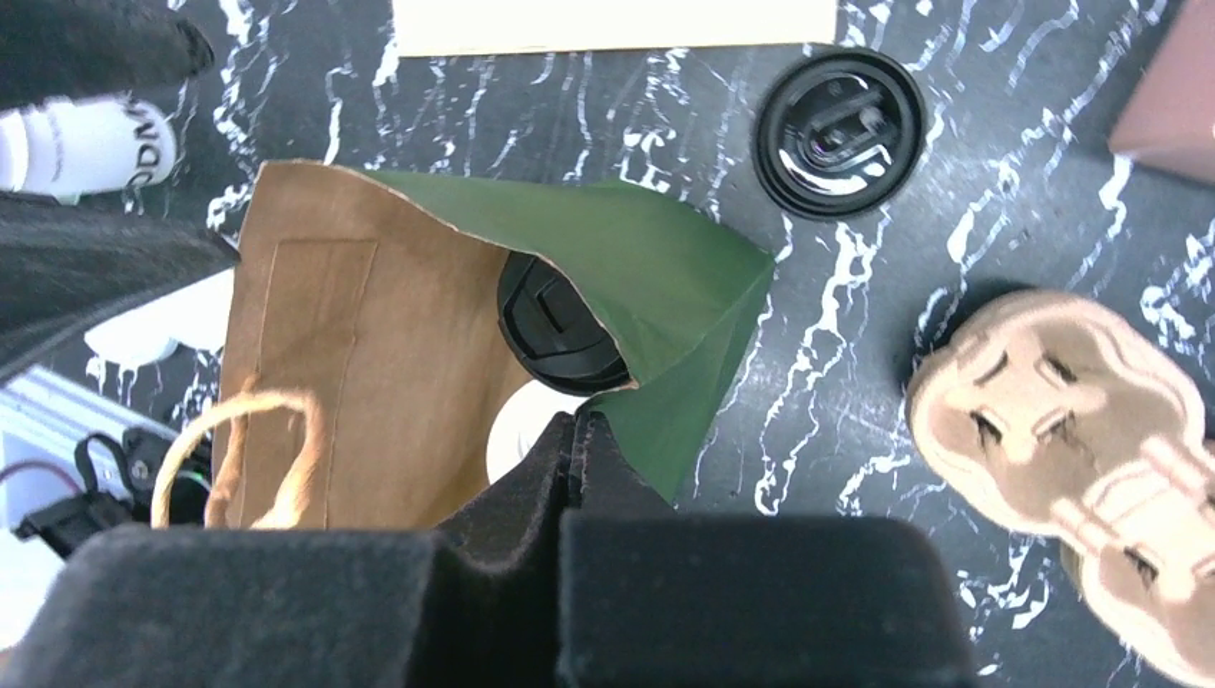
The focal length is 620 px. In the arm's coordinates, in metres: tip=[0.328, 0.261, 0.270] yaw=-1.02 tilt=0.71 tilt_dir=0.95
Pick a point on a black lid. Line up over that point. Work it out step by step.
Black lid: at (841, 115)
Going straight down, the gripper lands at: (722, 290)
Gap right in the image ≈ 0.062 m
Gap up in the image ≈ 0.096 m
Image right, in the arm's axes = (cos(yaw), sin(yaw)) = (cos(-1.02), sin(-1.02)) = (0.523, -0.852)
Image up, in the arm's axes = (-sin(yaw), cos(yaw)) = (0.852, 0.523)
Move = gap right × image right + gap up × image up = 0.062 × (0.523, -0.852) + 0.096 × (0.852, 0.523) = (0.114, -0.003) m
New position = tip + move = (0.328, 0.261) + (0.114, -0.003) = (0.442, 0.258) m
Length of the move = √(0.114² + (-0.003)²) = 0.114 m
Lined up before the move (within 0.02 m)? 0.114 ≥ 0.02, so no
